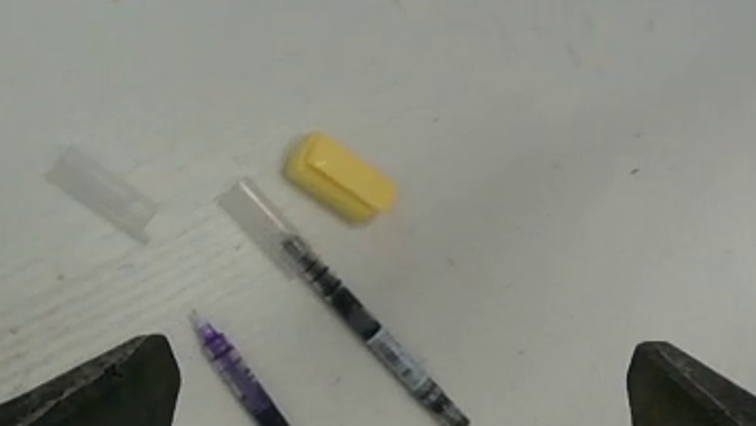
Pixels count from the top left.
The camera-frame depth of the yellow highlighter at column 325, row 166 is 34.4 centimetres.
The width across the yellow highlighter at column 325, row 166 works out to 2.4 centimetres.
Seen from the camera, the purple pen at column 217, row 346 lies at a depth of 31.9 centimetres.
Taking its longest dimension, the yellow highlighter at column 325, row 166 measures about 4.5 centimetres.
